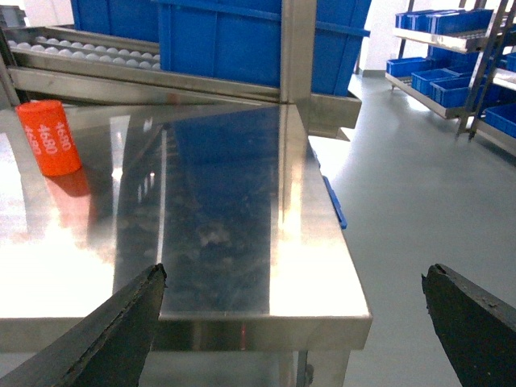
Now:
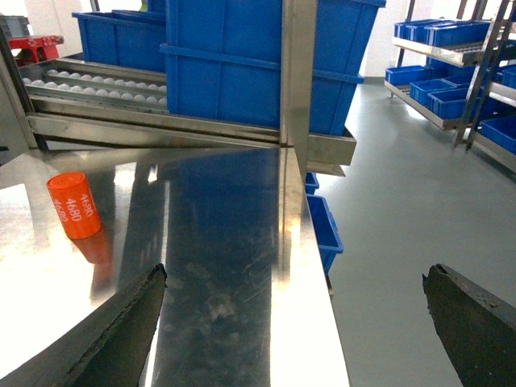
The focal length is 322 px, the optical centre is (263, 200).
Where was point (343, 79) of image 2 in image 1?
[347, 31]
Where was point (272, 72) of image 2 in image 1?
[272, 25]
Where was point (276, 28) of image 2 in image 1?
out of view
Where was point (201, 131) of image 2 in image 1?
[197, 89]
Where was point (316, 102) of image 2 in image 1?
[319, 59]
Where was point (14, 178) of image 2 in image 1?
out of view
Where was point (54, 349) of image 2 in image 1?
on the gripper
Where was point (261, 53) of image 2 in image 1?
[260, 3]
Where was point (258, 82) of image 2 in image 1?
[257, 36]
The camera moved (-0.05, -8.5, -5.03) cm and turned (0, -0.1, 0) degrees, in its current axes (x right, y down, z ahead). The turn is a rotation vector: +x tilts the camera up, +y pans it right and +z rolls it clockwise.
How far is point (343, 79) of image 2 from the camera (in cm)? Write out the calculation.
Same point in image 1: (347, 31)
Lens distortion: small
Without the rotation = (347, 31) rotated by (0, 0.1, 0) degrees = (348, 31)
Shift in y = 31 - 79 = -48 px
Pixels from centre = 31 - 200 = -169 px
Depth = (focal length × move down - pixels from centre × move ahead) / shift = (322 × (-8.5) - (-169) × (-5.03)) / (-48) = (-2737 - 850.07) / (-48) = -3587.07 / (-48) = 74.7 cm
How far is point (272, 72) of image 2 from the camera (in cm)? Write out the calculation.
Same point in image 1: (272, 25)
Lens distortion: small
Without the rotation = (272, 25) rotated by (0, 0.1, 0) degrees = (273, 25)
Shift in y = 25 - 72 = -47 px
Pixels from centre = 25 - 200 = -175 px
Depth = (focal length × move down - pixels from centre × move ahead) / shift = (322 × (-8.5) - (-175) × (-5.03)) / (-47) = (-2737 - 880.25) / (-47) = -3617.25 / (-47) = 77.0 cm
